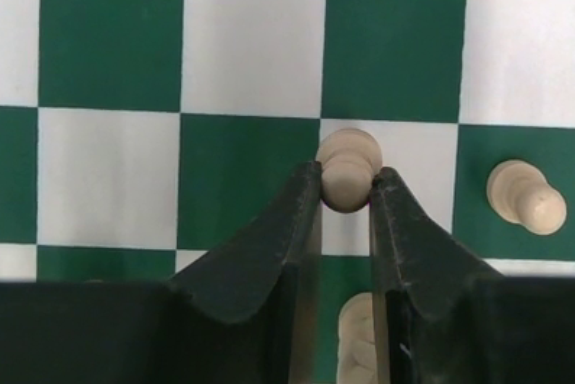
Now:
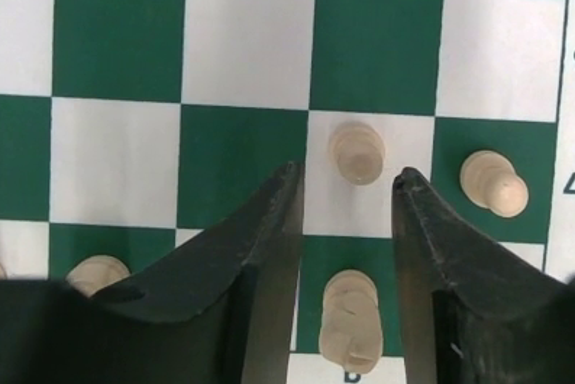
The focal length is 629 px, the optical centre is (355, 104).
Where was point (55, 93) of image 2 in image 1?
[42, 103]
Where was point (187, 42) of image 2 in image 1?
[187, 46]
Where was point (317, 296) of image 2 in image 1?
[334, 320]
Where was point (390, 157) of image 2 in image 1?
[409, 168]
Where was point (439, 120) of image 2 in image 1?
[463, 128]
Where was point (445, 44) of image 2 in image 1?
[469, 44]
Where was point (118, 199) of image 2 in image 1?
[112, 218]
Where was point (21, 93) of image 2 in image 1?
[3, 103]
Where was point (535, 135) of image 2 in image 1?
[568, 143]
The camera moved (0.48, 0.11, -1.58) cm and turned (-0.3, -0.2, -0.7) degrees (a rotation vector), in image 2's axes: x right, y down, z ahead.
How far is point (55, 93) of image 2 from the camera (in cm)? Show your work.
Same point in image 1: (42, 103)
Lens distortion: small
With the camera's turn undone = (42, 103) rotated by (0.3, 0.2, 0.7) degrees = (45, 96)
Shift in x = 45 - 55 = -10 px
Pixels from centre = 45 - 355 = -310 px
Depth = (focal length · move right - pixels from centre · move ahead) / shift = (629 · 0.48 - (-310) · (-1.58)) / (-10) = (301.92 - 489.8) / (-10) = -187.88 / (-10) = 18.8 cm
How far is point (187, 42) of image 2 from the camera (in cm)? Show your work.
Same point in image 1: (187, 46)
Lens distortion: small
With the camera's turn undone = (187, 46) rotated by (0.3, 0.2, 0.7) degrees = (190, 41)
Shift in x = 190 - 187 = 3 px, too small to triangulate
Estimated depth ≈ 17.9 cm
